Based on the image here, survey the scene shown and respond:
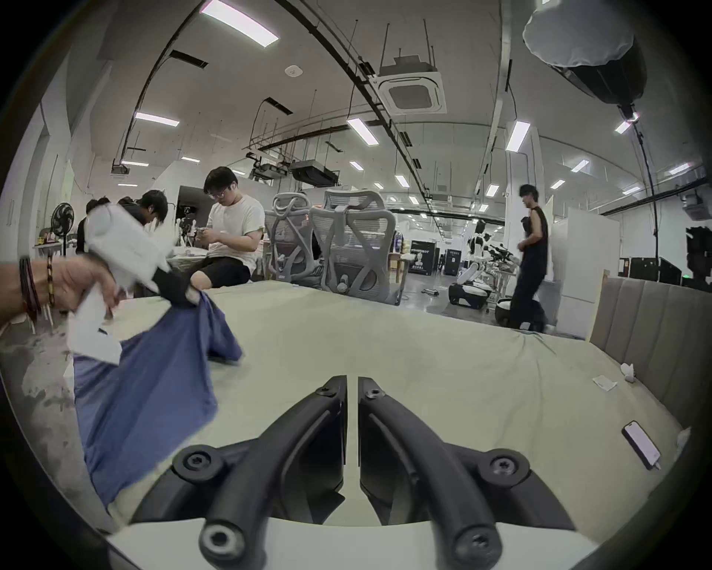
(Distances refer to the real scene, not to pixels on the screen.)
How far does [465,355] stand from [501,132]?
6263 millimetres

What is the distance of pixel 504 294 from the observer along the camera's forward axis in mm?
3099

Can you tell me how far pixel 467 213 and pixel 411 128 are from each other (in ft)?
10.795

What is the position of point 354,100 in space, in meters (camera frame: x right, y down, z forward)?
(-0.036, -4.152, 3.546)

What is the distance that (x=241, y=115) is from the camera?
13.832ft

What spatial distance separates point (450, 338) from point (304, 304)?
608mm

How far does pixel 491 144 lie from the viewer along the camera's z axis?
3875 millimetres

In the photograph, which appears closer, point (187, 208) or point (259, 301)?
point (259, 301)

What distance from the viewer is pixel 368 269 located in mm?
1171

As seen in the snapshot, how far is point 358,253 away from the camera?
113.0 centimetres

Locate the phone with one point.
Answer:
(642, 442)

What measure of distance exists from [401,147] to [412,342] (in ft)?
19.779

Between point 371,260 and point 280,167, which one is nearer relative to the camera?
point 371,260

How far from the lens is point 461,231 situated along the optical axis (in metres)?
6.291

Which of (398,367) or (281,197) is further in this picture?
(281,197)

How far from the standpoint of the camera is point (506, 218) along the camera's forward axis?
179.60 inches

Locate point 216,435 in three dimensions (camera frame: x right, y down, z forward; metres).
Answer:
(-0.190, 0.205, 0.198)

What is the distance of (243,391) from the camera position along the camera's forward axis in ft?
1.005

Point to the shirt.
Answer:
[155, 381]
